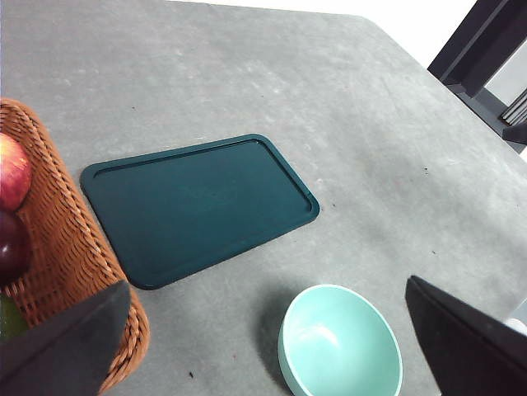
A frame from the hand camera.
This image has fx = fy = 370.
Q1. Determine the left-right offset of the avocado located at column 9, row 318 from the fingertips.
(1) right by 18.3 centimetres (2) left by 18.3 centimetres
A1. 2

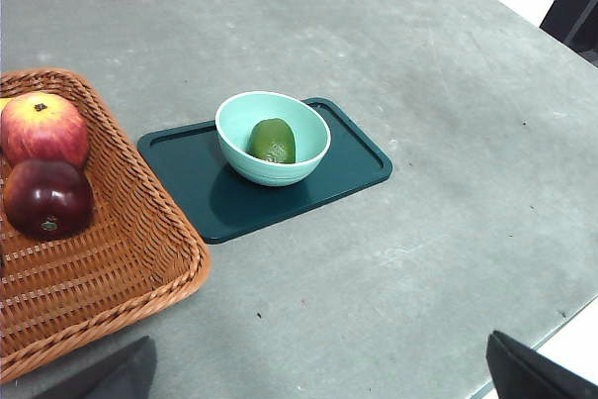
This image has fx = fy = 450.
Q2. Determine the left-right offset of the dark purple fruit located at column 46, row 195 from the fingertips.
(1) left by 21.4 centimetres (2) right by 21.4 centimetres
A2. 1

